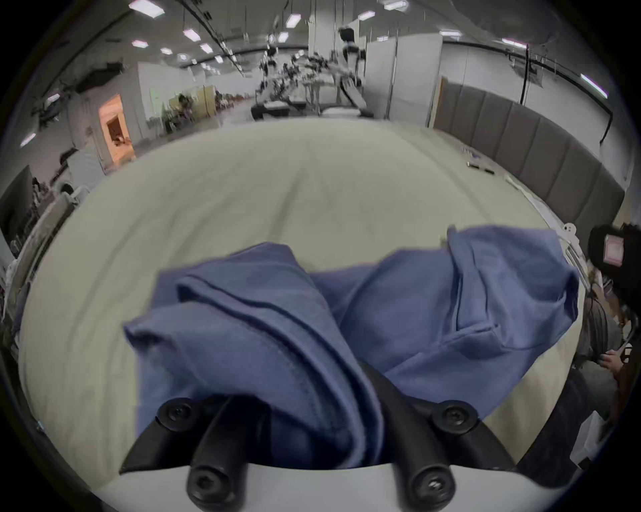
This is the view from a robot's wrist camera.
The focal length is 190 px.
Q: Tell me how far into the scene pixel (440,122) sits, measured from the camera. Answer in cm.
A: 78.9
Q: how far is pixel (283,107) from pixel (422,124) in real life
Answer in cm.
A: 236.3
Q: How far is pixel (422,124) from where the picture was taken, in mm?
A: 1987
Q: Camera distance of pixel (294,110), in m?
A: 3.332
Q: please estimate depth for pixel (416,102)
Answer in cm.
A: 187.5
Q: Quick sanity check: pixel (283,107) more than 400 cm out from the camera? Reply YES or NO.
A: NO
